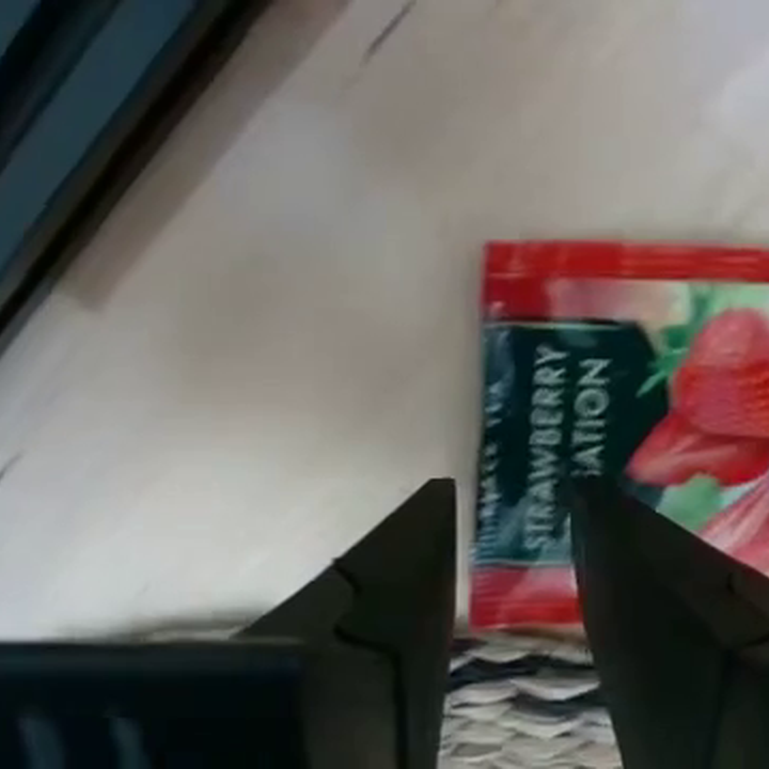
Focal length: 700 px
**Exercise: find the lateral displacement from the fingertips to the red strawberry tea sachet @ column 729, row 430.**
3.3 cm to the right

